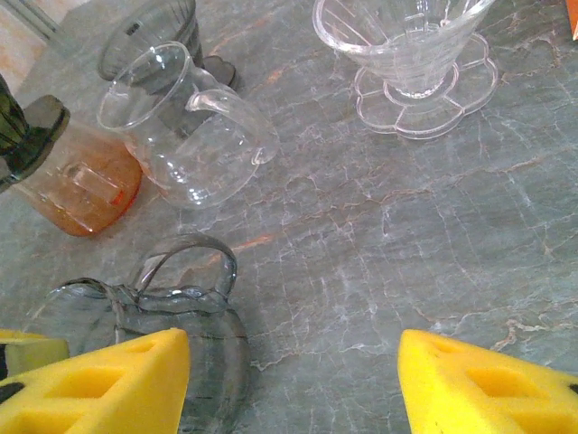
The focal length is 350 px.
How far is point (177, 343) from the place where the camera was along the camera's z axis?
0.085m

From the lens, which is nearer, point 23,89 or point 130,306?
point 130,306

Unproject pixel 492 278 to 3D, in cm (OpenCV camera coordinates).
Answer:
(10.5, 3.3, 18.4)

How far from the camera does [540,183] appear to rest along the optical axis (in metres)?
0.195

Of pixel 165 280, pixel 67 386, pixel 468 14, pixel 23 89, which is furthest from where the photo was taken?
pixel 23 89

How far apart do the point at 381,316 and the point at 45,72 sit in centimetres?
69.2

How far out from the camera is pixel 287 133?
0.963ft

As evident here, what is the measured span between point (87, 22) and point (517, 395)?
31.24 inches

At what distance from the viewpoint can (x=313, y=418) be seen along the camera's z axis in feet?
0.621

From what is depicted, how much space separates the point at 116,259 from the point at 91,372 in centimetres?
26.9

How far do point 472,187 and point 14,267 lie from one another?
1.452ft

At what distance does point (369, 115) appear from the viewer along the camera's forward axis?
10.21 inches

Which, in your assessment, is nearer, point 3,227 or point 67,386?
point 67,386

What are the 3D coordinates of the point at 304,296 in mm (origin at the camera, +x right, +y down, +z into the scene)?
(8, 52, 223)

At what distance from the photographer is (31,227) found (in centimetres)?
39.6

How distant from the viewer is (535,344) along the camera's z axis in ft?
0.539

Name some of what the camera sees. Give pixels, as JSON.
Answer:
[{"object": "handle", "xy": [237, 110]}, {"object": "orange-tinted glass vessel", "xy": [81, 190]}]

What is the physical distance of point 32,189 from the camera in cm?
27.5
